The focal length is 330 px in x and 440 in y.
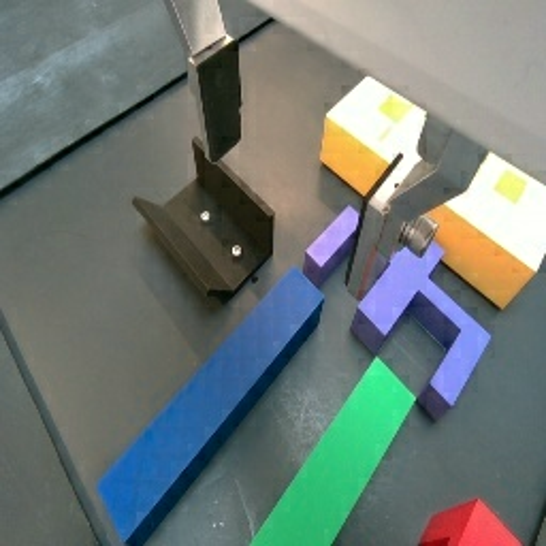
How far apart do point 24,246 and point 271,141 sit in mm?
302

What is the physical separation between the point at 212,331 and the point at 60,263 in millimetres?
178

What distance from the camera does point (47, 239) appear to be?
36.4cm

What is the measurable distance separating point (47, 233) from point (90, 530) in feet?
0.806

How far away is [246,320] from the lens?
27.9cm

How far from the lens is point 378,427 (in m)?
0.243

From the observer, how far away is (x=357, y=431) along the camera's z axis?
24.2 cm

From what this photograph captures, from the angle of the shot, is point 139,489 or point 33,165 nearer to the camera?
point 139,489

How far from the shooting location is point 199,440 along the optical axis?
9.38 inches

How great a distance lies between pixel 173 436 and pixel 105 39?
0.404 metres

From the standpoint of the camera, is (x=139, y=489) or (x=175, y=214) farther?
(x=175, y=214)

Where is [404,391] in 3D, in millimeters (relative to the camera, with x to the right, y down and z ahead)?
(106, 69, 255)

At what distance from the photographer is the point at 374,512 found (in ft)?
0.825

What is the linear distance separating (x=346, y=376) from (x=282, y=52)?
1.348ft

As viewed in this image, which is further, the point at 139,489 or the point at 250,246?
the point at 250,246

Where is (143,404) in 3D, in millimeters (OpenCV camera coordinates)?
(-107, 86, 288)

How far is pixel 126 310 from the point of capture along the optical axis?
1.072ft

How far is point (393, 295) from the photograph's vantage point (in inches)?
11.82

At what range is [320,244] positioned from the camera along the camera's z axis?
32.5cm

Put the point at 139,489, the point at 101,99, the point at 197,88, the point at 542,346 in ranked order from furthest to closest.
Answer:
the point at 101,99
the point at 542,346
the point at 139,489
the point at 197,88

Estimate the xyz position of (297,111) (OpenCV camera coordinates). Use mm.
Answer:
(43, -168, 463)

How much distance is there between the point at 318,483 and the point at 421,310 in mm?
161

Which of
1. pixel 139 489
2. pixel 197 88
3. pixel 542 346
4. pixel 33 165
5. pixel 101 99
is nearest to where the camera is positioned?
pixel 197 88
